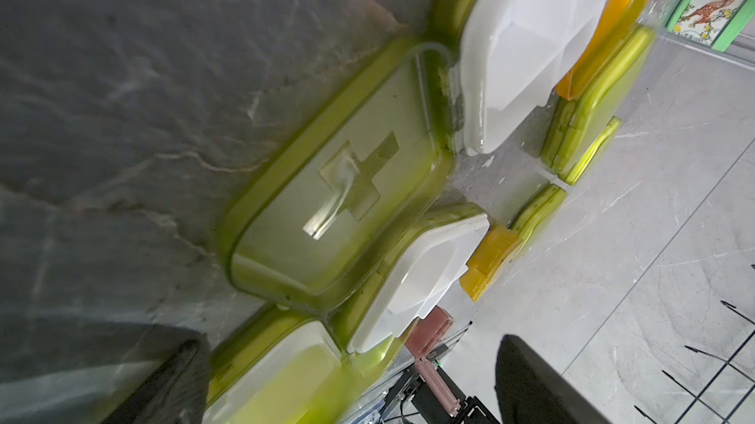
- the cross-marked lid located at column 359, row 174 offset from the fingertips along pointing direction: 2.3 cm.
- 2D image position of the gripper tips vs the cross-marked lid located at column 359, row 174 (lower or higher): Lower.
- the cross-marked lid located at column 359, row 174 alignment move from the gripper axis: 0.3 cm right, then 4.2 cm up.
